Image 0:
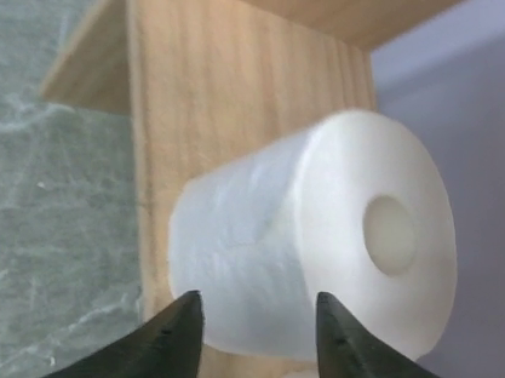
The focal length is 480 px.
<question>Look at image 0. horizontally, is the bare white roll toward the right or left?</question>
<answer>right</answer>
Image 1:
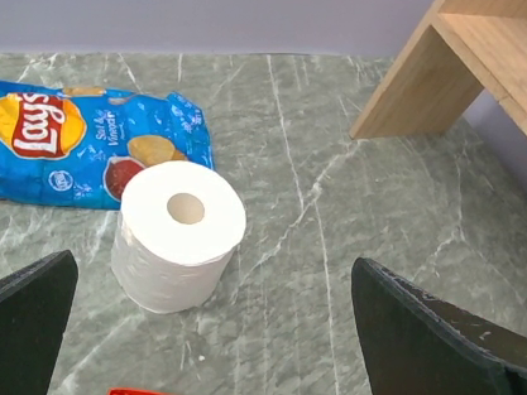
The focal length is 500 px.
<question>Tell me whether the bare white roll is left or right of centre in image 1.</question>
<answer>left</answer>
